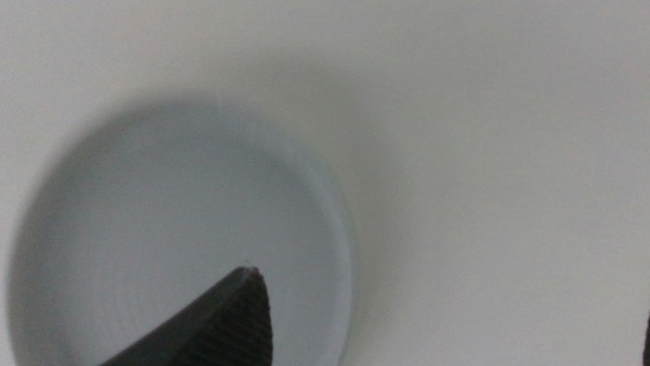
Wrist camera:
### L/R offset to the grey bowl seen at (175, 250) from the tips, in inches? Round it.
5 inches left

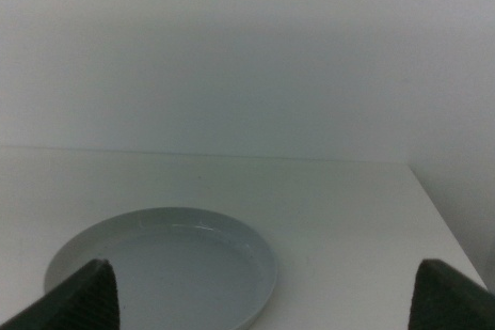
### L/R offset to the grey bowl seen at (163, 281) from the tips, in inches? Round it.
3 inches left

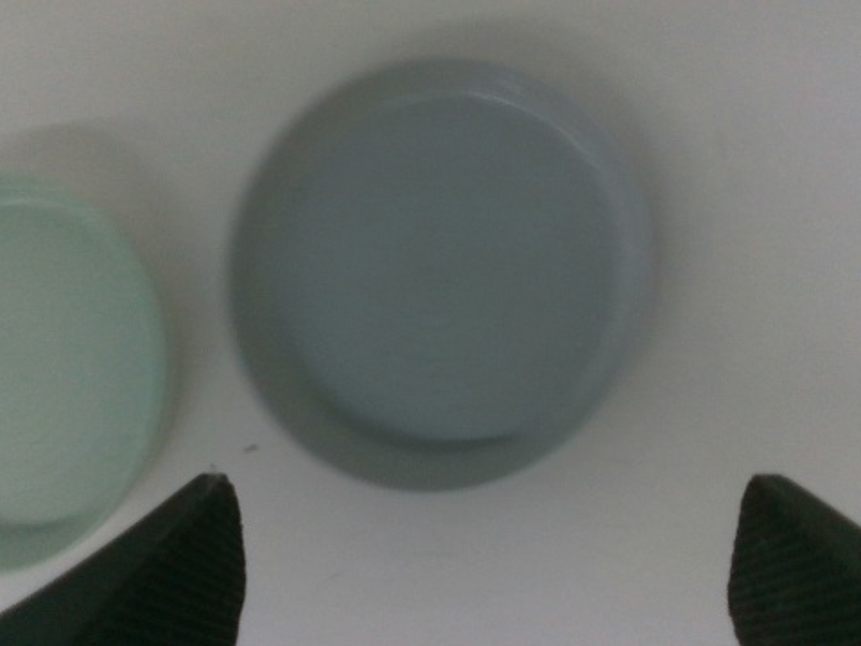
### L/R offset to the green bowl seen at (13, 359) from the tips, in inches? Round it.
9 inches left

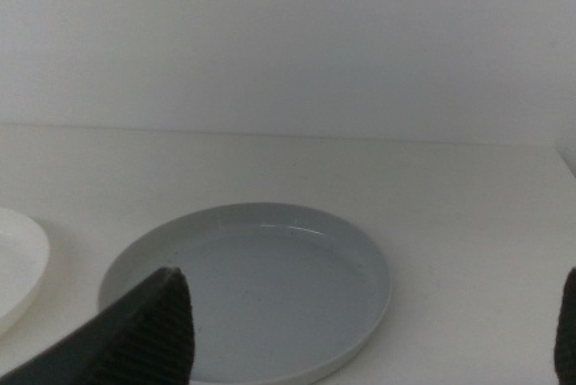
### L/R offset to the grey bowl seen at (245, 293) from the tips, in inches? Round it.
3 inches left

